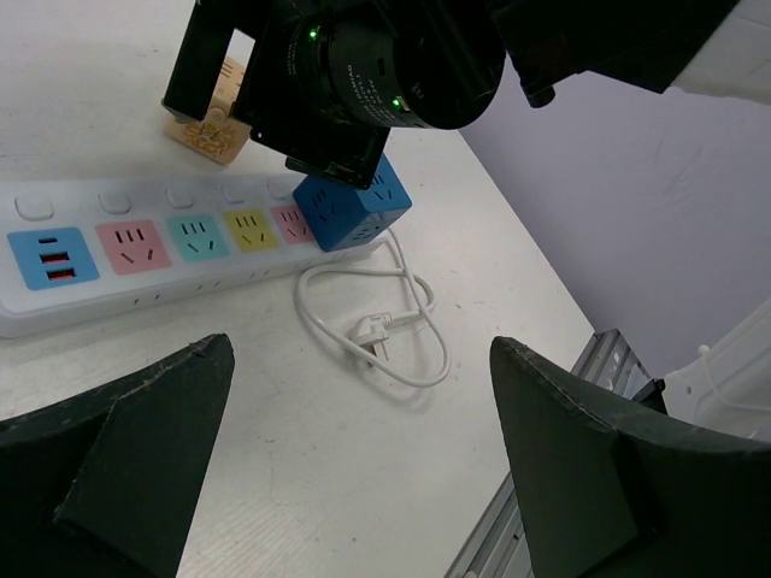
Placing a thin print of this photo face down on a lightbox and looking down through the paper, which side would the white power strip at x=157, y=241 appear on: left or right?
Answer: right
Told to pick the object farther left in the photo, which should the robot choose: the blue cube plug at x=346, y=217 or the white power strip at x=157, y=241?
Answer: the white power strip
